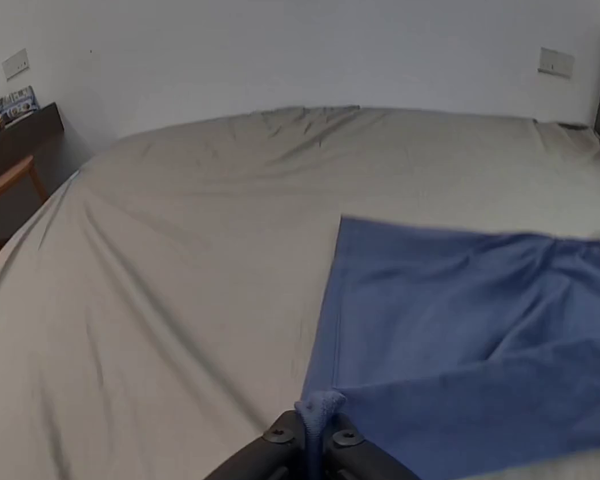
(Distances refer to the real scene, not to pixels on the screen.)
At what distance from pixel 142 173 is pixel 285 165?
395 mm

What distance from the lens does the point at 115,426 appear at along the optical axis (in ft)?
0.885

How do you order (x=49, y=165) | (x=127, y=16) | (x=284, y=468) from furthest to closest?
(x=49, y=165) → (x=127, y=16) → (x=284, y=468)

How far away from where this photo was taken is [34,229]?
2.156ft

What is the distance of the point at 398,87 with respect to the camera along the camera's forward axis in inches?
40.90

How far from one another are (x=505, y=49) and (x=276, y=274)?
116.2 cm

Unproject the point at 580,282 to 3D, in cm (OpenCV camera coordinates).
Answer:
(40.4, 5.1, 35.0)

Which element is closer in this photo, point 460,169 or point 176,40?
point 460,169

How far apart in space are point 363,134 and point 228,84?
1.794 ft

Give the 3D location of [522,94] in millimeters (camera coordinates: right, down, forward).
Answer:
(832, -583, 978)

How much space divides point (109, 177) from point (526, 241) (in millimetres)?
1003

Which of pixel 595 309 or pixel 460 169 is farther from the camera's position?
pixel 460 169

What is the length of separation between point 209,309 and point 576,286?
0.508 m

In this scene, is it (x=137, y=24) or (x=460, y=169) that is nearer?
(x=460, y=169)

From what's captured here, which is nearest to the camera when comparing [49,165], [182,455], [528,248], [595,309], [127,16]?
[182,455]

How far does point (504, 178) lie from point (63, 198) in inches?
45.05

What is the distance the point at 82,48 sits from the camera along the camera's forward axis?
37.61 inches

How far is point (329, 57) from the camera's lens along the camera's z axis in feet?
3.278

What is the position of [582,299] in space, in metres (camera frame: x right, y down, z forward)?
(0.380, 0.072, 0.323)

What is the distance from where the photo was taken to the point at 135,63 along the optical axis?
3.320 ft

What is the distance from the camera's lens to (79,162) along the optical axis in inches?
49.48

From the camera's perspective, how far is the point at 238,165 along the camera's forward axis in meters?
0.753

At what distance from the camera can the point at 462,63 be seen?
0.955 meters
